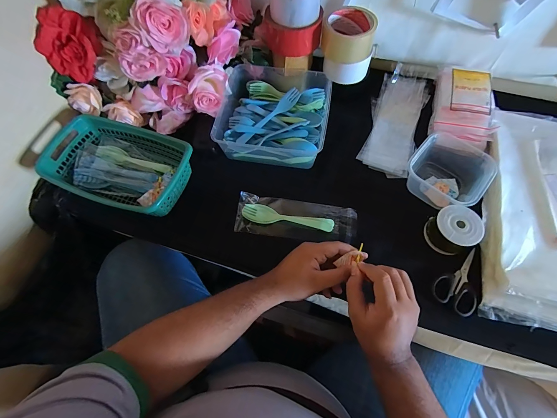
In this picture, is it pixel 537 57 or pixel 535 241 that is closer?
pixel 535 241

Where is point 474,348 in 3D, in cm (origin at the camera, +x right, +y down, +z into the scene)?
(31.0, 22.1, 42.9)

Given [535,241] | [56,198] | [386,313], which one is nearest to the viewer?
[386,313]

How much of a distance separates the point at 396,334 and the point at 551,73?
60.0cm

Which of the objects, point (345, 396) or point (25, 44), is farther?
point (25, 44)

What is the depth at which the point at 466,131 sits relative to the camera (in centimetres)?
49.8

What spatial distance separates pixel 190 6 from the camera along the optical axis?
44.1 centimetres

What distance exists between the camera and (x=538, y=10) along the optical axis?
0.450 metres

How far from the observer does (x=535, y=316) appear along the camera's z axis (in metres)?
0.384

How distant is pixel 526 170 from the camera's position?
1.523 ft

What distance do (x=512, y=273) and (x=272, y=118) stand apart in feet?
1.507

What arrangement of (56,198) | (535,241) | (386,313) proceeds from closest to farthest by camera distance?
(386,313) → (535,241) → (56,198)

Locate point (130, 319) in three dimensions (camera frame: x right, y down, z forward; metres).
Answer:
(-0.254, 0.189, 0.472)

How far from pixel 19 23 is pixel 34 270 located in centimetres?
45.5

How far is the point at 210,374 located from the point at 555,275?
513 mm

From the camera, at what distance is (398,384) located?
1.065 feet

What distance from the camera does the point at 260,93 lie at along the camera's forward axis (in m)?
0.578

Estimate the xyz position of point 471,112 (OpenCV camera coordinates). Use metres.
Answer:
(0.350, -0.175, 0.495)

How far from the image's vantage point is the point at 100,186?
20.38 inches

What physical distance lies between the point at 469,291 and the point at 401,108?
365 mm

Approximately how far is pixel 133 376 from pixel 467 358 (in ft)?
1.599

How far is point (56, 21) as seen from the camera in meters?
0.463
